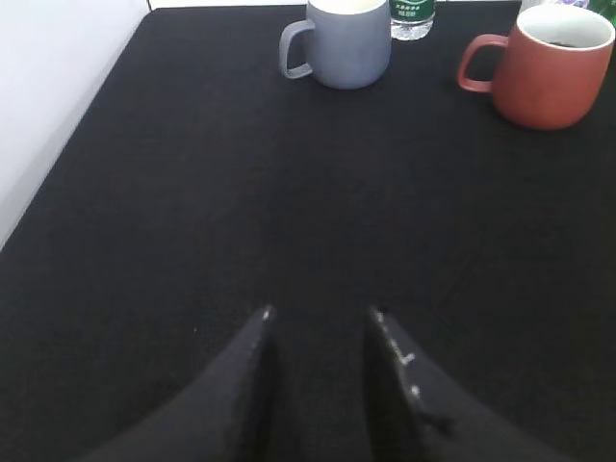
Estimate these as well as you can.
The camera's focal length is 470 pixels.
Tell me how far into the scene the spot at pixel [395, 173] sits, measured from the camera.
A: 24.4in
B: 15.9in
B
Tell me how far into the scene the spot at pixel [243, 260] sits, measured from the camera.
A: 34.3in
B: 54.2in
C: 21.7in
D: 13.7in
D
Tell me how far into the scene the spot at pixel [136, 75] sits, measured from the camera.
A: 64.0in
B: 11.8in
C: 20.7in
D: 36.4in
C
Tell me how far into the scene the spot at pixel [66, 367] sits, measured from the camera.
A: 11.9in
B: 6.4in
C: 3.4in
A
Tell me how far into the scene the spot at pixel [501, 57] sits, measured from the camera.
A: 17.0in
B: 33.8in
A
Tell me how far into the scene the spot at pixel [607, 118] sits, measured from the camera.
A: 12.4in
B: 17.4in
B
